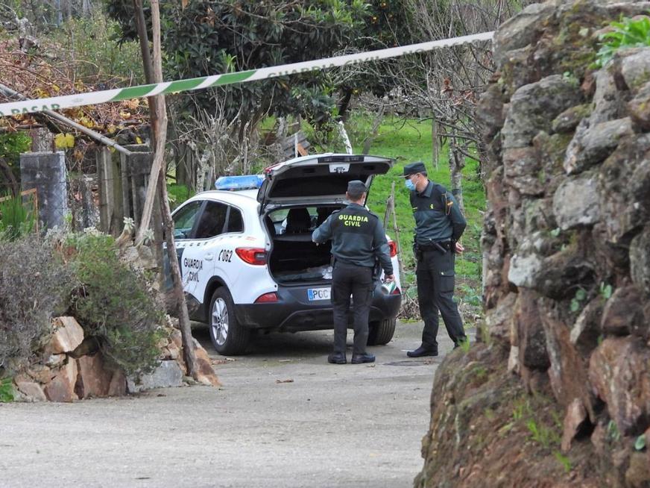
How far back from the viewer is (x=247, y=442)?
521 inches

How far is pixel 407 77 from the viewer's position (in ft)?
114

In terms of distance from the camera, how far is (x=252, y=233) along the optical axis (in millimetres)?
21896

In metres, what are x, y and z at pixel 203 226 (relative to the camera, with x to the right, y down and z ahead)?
(-1.31, -0.19, 23.76)

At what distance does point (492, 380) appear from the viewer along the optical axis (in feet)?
29.7

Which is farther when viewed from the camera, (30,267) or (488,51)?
(488,51)

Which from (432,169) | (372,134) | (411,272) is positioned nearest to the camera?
(411,272)

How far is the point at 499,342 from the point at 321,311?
40.8ft

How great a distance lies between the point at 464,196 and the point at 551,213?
39.9 metres

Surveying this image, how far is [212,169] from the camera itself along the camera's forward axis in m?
32.9

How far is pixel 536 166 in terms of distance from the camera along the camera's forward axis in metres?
8.77

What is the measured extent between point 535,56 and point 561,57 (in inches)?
12.5

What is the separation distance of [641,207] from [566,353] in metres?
1.39

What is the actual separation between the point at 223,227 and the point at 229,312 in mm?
1231

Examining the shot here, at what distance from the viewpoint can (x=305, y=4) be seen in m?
33.4

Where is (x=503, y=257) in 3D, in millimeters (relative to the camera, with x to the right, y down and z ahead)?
(810, 63, 10003)

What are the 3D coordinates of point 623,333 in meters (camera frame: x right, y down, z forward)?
(0.90, 0.27, 6.63)

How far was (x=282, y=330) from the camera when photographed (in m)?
22.1

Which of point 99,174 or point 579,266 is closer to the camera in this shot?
point 579,266

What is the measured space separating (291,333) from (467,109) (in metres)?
3.68

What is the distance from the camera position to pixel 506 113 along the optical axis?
9542 mm

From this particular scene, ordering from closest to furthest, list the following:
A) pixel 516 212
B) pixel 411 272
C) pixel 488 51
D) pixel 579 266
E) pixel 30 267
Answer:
pixel 579 266 → pixel 516 212 → pixel 30 267 → pixel 488 51 → pixel 411 272

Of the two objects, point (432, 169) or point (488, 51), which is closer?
point (488, 51)
